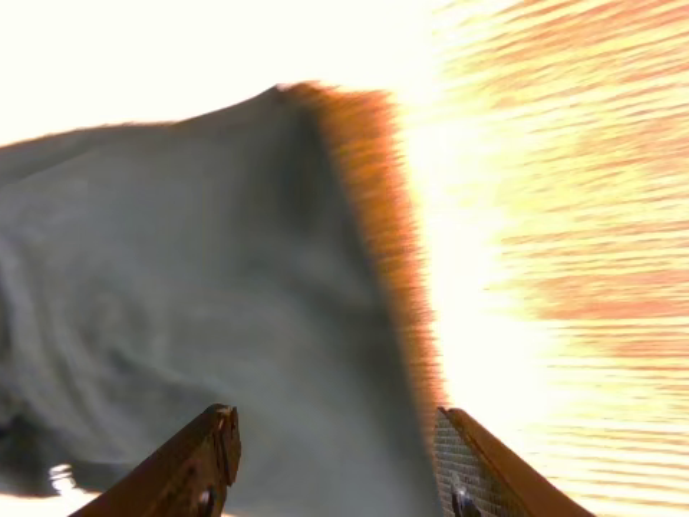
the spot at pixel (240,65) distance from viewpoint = 15.5 centimetres
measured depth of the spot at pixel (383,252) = 15.7 centimetres
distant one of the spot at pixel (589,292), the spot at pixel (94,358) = The spot at pixel (94,358)
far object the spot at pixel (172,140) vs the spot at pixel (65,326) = The spot at pixel (65,326)
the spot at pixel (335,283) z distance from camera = 16.8 centimetres
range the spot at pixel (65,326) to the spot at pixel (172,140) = 12.3 centimetres
